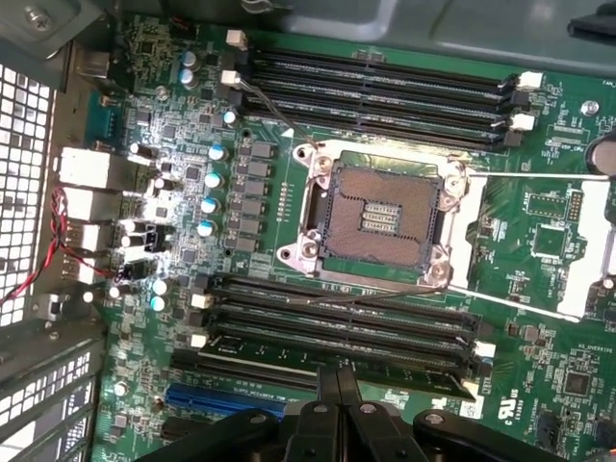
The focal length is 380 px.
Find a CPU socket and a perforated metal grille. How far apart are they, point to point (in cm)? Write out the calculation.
CPU socket: pixel (375, 216), depth ≈ 20.7 cm
Perforated metal grille: pixel (26, 100), depth ≈ 16.3 cm
Difference in the image plane ≈ 16.7 cm
Depth difference = 20.7 - 16.3 = 4.4 cm
Distance = √(difference in the image plane² + depth difference²) = √(16.7² + 4.4²) = 17.3 cm
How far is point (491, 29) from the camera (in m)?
0.174
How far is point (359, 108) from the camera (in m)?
0.202
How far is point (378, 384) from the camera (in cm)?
18.2
